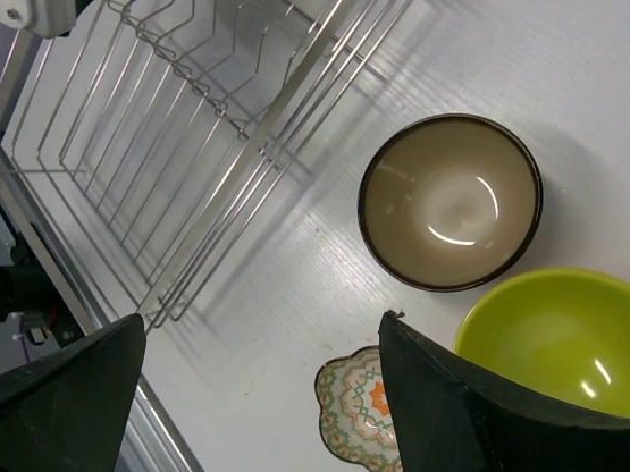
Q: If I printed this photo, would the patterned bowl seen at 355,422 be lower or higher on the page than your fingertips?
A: In the photo, the patterned bowl seen at 355,422 appears lower than the fingertips.
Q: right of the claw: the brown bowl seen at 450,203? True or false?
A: true
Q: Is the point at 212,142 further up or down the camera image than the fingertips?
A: In the camera image, the point at 212,142 appears further up.
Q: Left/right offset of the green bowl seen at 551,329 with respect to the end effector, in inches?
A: Should be 6.6 inches right.
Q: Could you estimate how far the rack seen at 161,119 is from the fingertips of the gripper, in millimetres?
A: The fingertips are 407 millimetres from the rack seen at 161,119.
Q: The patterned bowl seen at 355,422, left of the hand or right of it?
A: Going by the photo, right.
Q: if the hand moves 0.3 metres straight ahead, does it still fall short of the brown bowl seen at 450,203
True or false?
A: false
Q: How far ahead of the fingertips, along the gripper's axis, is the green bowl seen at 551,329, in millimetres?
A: Close to 62 millimetres.
